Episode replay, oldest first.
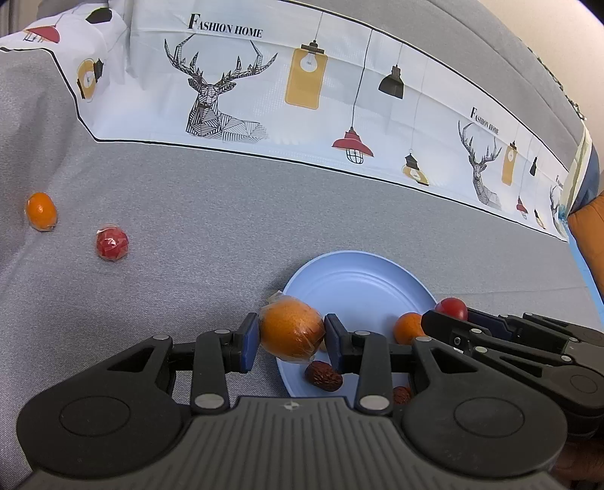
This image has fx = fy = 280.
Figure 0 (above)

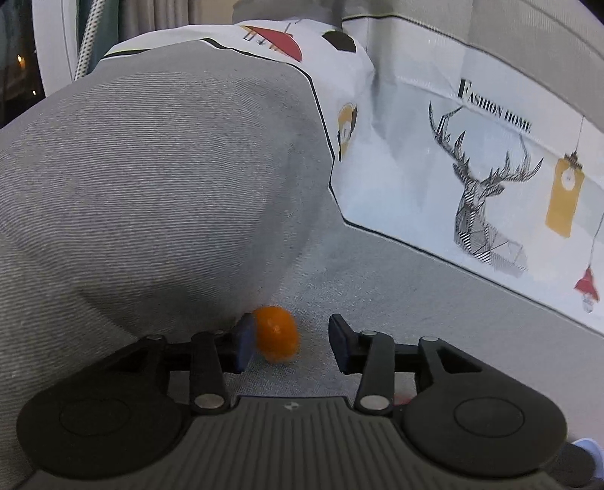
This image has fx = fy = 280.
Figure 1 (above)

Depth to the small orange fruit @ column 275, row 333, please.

183 millimeters

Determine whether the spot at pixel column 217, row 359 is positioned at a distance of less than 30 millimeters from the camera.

no

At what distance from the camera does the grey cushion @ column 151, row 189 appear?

98 millimeters

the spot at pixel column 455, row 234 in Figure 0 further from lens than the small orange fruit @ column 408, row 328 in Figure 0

yes

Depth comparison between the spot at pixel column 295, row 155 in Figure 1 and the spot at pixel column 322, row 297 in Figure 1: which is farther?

the spot at pixel column 322, row 297 in Figure 1

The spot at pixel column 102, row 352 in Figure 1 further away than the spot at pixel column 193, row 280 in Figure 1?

no

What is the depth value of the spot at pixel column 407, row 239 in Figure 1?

287 millimeters

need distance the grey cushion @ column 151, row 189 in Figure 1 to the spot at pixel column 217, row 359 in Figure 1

68 millimeters

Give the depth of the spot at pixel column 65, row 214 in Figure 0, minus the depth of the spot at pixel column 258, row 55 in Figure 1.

52 millimeters

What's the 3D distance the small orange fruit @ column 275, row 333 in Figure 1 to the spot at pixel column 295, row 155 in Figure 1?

122 millimeters

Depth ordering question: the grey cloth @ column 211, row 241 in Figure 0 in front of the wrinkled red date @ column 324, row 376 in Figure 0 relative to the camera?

no

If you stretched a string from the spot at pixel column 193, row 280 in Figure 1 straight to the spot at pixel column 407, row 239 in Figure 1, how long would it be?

240 millimeters

